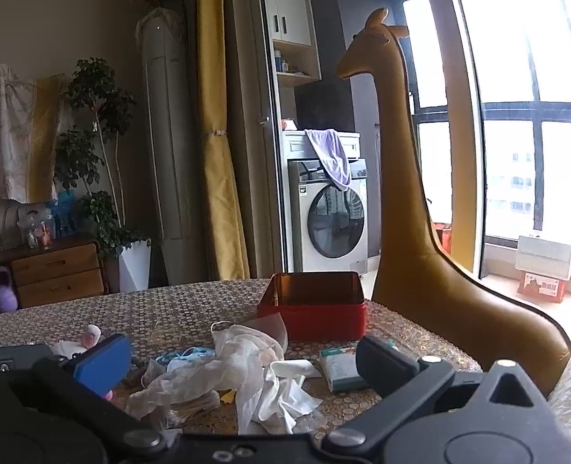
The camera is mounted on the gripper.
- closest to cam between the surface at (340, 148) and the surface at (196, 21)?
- The surface at (196, 21).
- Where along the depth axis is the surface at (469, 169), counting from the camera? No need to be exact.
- About 0.9 metres.
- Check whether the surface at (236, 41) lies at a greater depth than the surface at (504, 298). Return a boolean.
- True
